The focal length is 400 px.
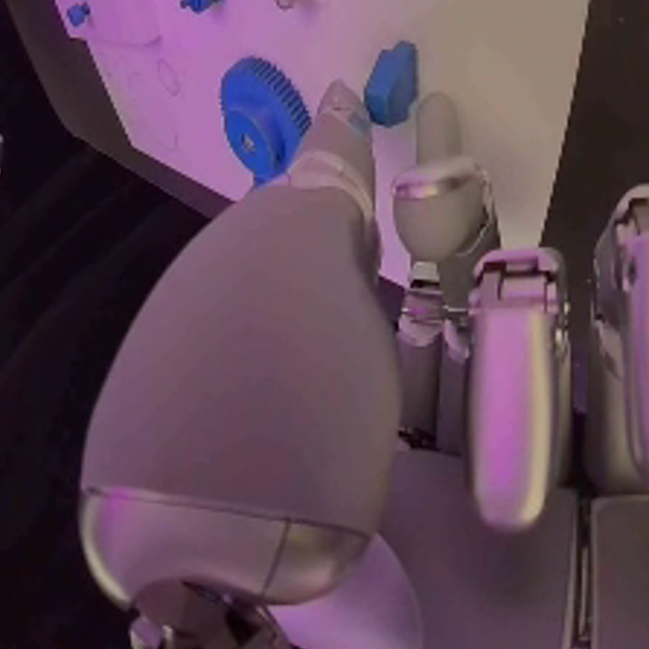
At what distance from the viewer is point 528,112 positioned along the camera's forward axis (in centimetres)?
11.8

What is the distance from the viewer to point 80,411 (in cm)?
61.8

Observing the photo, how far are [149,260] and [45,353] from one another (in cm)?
26.3

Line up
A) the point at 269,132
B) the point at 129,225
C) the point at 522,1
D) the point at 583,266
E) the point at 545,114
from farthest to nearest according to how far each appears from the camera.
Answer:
the point at 129,225
the point at 269,132
the point at 583,266
the point at 545,114
the point at 522,1

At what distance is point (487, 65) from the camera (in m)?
0.115

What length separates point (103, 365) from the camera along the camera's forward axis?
66.4cm

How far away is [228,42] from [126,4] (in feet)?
0.267

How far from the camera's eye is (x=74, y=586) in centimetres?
48.7

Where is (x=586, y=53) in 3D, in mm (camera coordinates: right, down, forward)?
(80, -63, 92)

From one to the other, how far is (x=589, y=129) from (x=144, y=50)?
28.9cm

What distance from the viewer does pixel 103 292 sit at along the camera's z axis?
28.96 inches

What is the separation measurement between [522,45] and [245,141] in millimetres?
147

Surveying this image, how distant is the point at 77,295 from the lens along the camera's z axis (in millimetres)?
746

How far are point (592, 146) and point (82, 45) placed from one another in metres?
0.436

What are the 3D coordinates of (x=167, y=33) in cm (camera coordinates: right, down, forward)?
(-10.7, -14.5, 21.9)

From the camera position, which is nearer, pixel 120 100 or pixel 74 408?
pixel 120 100

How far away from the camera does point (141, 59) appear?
263 millimetres

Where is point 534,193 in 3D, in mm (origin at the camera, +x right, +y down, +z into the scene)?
(82, -39, 139)

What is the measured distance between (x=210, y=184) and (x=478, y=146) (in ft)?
0.824

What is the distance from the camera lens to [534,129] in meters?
0.121

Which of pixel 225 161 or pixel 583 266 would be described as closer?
pixel 583 266

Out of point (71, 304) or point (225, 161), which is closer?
point (225, 161)

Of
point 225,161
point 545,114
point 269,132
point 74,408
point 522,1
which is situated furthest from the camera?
point 74,408
